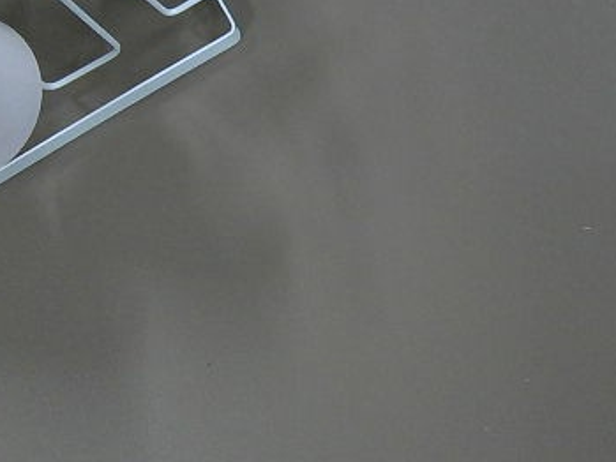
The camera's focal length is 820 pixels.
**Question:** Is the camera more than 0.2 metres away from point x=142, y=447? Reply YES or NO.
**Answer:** YES

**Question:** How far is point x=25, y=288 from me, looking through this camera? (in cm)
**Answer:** about 43.3 centimetres

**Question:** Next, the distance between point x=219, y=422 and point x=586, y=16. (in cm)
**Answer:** about 27.7 centimetres

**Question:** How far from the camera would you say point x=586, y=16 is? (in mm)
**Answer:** about 411 millimetres

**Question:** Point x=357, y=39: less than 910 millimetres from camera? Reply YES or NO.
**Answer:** YES

